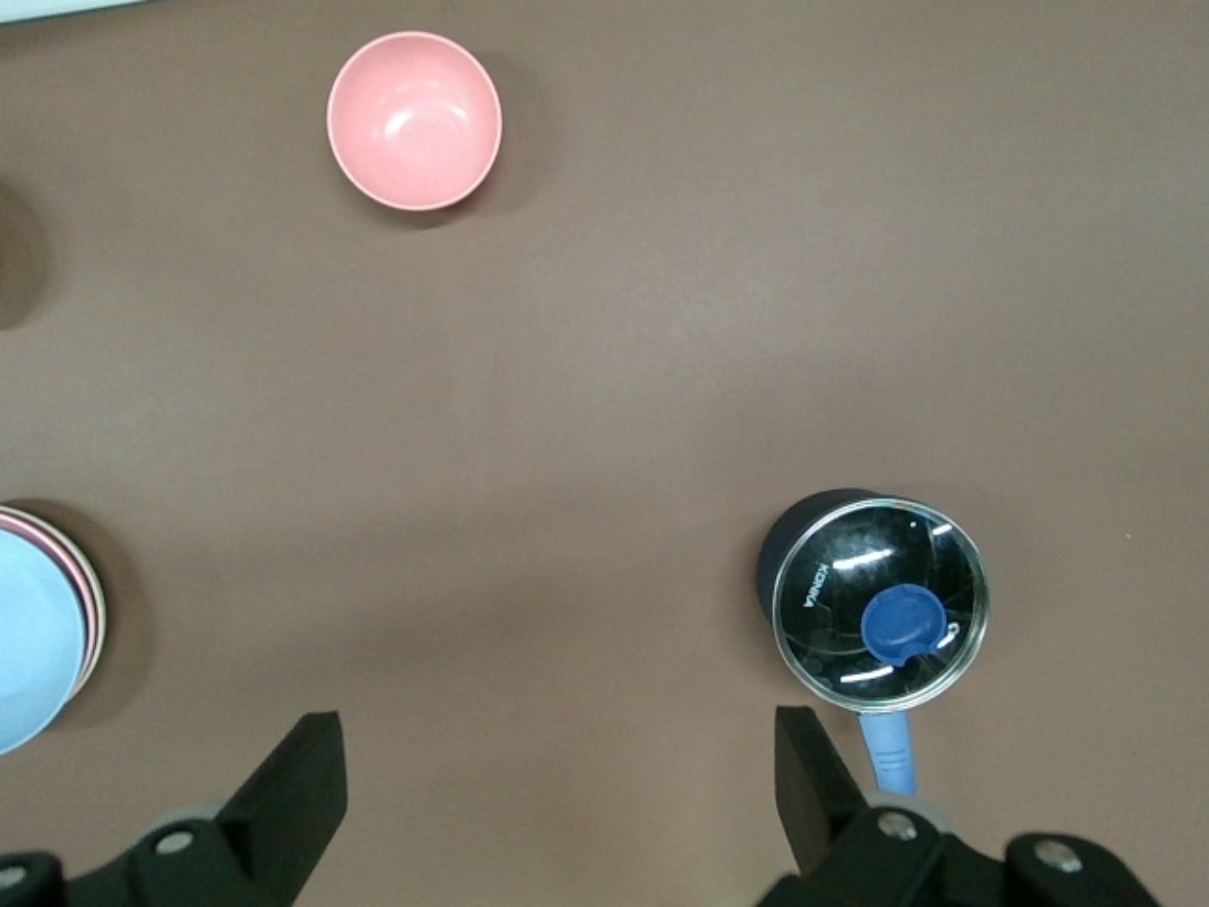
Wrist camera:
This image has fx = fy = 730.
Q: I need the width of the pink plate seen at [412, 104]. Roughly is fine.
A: 14 centimetres
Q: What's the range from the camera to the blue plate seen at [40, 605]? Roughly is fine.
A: 61 centimetres
